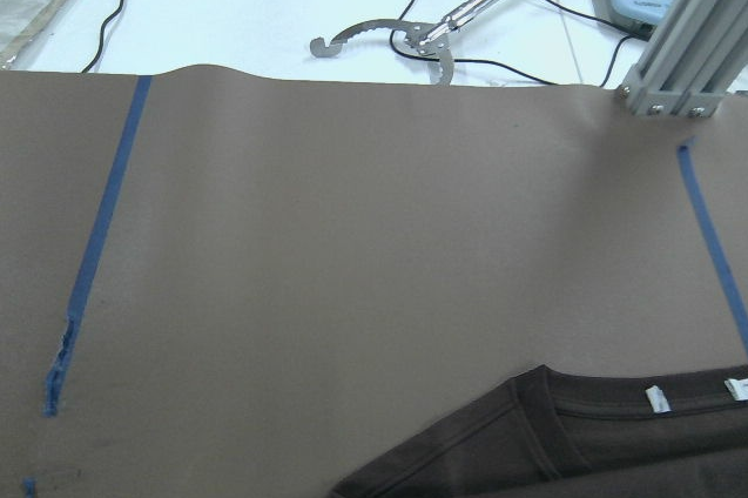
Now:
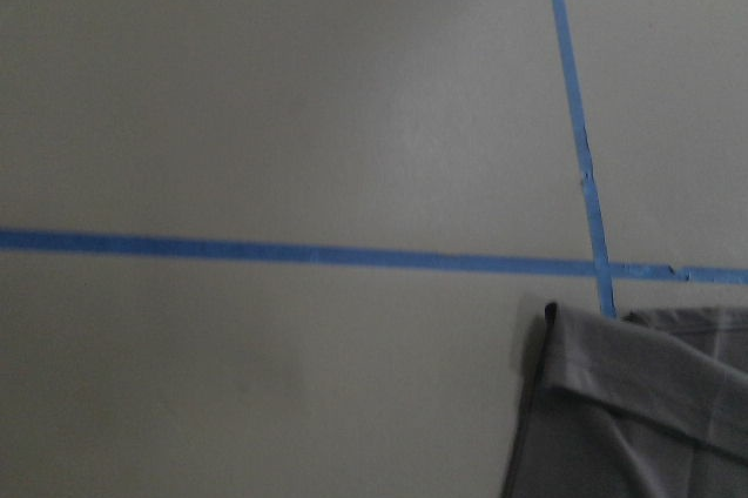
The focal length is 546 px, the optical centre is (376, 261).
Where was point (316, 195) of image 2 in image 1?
out of view
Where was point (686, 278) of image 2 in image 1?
out of view
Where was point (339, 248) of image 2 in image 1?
out of view
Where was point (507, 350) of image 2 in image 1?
out of view
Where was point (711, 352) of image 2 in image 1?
out of view
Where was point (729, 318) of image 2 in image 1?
out of view
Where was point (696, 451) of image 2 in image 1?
out of view
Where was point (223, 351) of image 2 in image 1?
out of view
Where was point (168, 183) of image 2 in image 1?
out of view
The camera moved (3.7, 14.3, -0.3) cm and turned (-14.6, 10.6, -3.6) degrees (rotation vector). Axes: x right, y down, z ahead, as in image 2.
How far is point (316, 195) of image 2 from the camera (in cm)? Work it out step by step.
Match in image 1: out of view, so can't triangulate
Estimated depth ~ 28.5 cm
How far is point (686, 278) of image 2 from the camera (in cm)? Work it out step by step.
Match in image 1: out of view, so can't triangulate
Estimated depth ~ 33.0 cm
